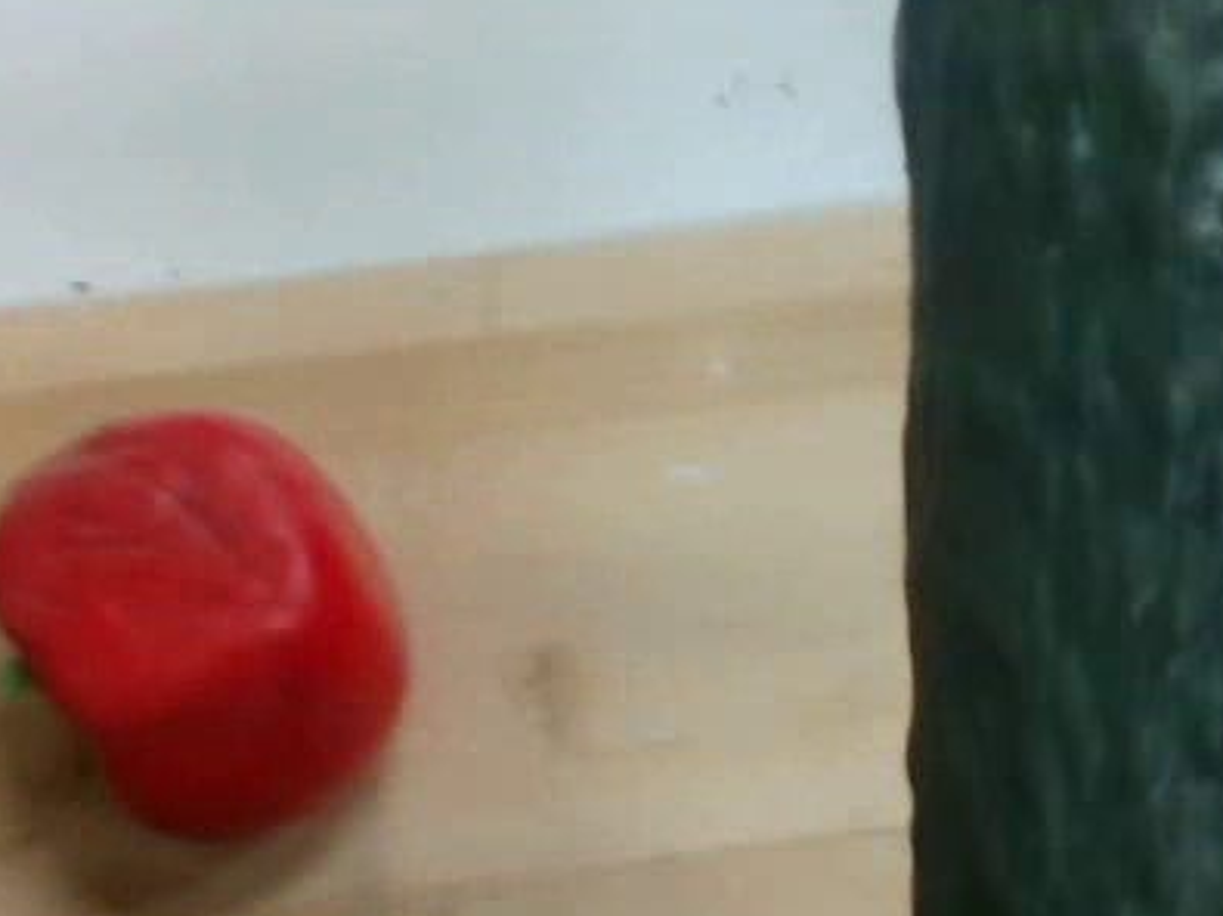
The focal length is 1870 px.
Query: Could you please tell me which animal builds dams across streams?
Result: The beaver.
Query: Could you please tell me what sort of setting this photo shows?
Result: It shows a light-coloured tabletop or board with a pale area behind it.
Query: How far should the jaws open to grab the red pepper at (199, 623)? Answer in centimeters.
Result: It measures about 6 cm.
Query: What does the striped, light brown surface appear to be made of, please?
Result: It looks like wood.
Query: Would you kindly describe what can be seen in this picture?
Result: A rounded red object with a bit of green at its side is on the left, and a long, dark green, bumpy object runs down the right edge.
